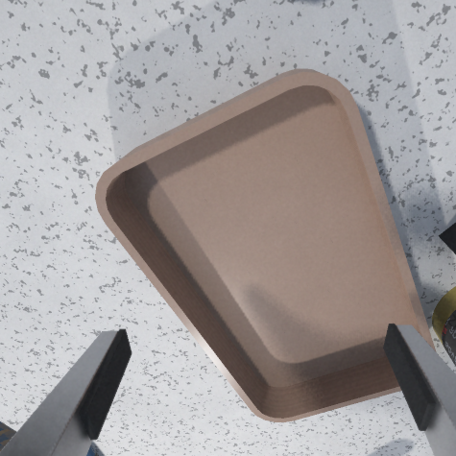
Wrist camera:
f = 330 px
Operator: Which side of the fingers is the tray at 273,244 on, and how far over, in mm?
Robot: Right: 10 mm.
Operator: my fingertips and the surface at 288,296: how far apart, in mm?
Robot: 104 mm.
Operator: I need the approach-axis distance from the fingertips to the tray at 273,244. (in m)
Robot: 0.09 m.
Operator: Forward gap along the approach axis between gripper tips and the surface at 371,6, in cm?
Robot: 9 cm.
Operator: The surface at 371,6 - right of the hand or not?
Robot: Yes.
